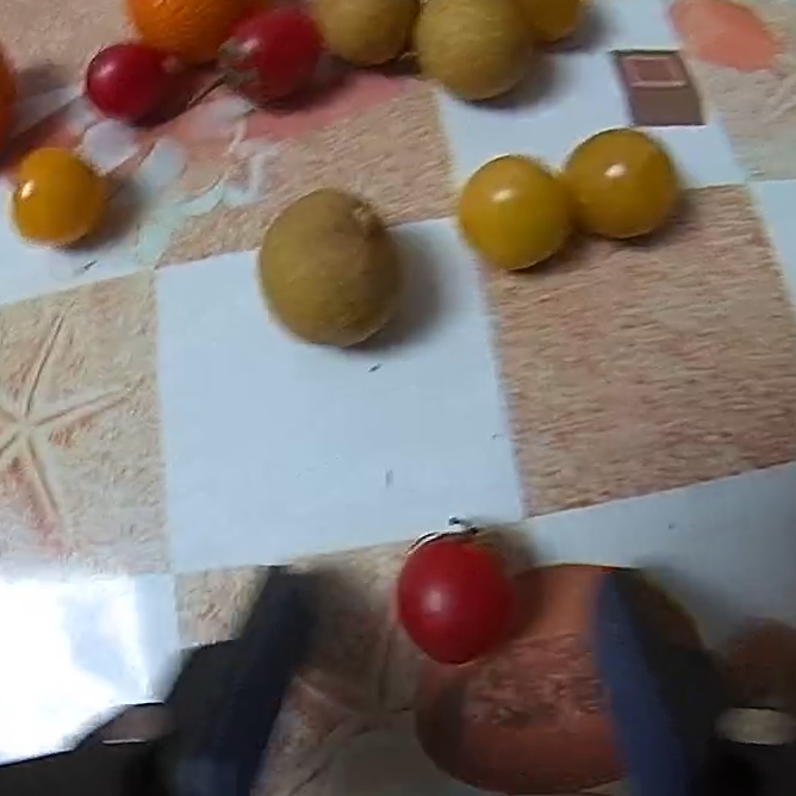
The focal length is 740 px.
Measured across, the tan fruit seen at 330,262 comes to 2.5 centimetres.
The width across the red cherry tomato seen at 455,590 works out to 1.8 centimetres.
The tan fruit seen at 330,262 has a depth from the camera of 12.2 centimetres.
The image puts the red cherry tomato seen at 455,590 at a depth of 11.0 centimetres.
